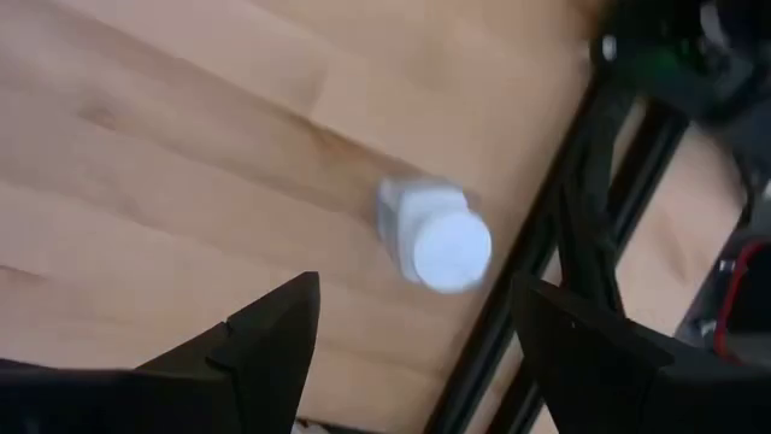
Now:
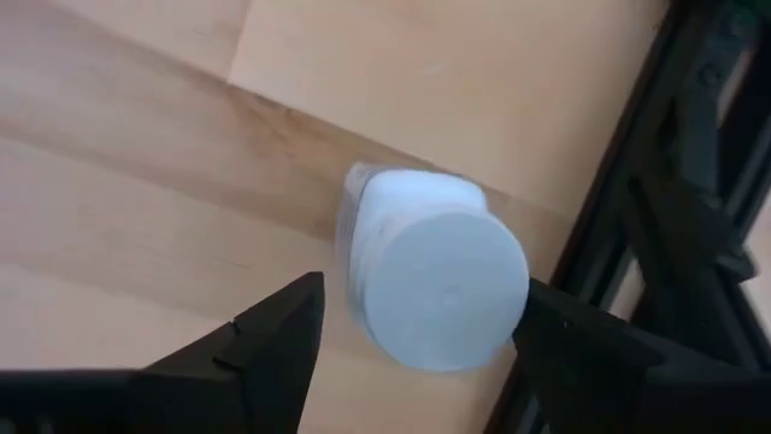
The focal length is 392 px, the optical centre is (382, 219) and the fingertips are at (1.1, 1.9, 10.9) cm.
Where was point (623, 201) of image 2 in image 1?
[555, 201]
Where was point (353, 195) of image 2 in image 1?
[390, 201]
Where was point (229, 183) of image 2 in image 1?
[306, 186]
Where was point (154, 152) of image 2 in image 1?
[259, 163]
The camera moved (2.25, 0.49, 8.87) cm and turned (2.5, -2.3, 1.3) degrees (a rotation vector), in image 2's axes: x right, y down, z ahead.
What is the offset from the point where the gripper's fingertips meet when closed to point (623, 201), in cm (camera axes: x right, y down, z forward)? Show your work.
In image 1: (555, 201)
Lens distortion: small
Corrected for the turn = (555, 201) rotated by (-2.5, 2.3, -1.3) degrees = (574, 214)
Parallax in x = 574 − 623 = -49 px
Pixels from centre = 574 − 382 = 192 px
Depth = (focal length × move right − pixels from centre × move ahead) ÷ parallax = (392 × 2.25 − 192 × 8.87) ÷ (-49) = (882 − 1703.04) ÷ (-49) = -821.04 ÷ (-49) = 16.8 cm
Right of the camera = (x − centre x) × depth ÷ focal length = (623 − 382) × 16.8 ÷ 392 = 10.3 cm
Down from the camera = (y − centre y) × depth ÷ focal length = (201 − 219) × 16.8 ÷ 392 = -0.8 cm
From the fingertips = (right, down, depth) − fingertips = (10.3, -0.8, 16.8) − (1.1, 1.9, 10.9) = (9.2, -2.7, 5.9) cm
Would the fingertips close on that exact spot? no
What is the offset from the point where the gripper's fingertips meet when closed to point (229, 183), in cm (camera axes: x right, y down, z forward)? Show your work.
In image 1: (306, 186)
Lens distortion: small
Corrected for the turn = (306, 186) rotated by (-2.5, 2.3, -1.3) degrees = (322, 205)
Parallax in x = 322 − 229 = 93 px
Pixels from centre = 322 − 382 = -60 px
Depth = (focal length × move right − pixels from centre × move ahead) ÷ parallax = (392 × 2.25 − (-60) × 8.87) ÷ 93 = (882 − (-532.2)) ÷ 93 = 1414.2 ÷ 93 = 15.2 cm
Right of the camera = (x − centre x) × depth ÷ focal length = (229 − 382) × 15.2 ÷ 392 = -5.9 cm
Down from the camera = (y − centre y) × depth ÷ focal length = (183 − 219) × 15.2 ÷ 392 = -1.4 cm
From the fingertips = (right, down, depth) − fingertips = (-5.9, -1.4, 15.2) − (1.1, 1.9, 10.9) = (-7.0, -3.3, 4.3) cm
Would the fingertips close on that exact spot? no
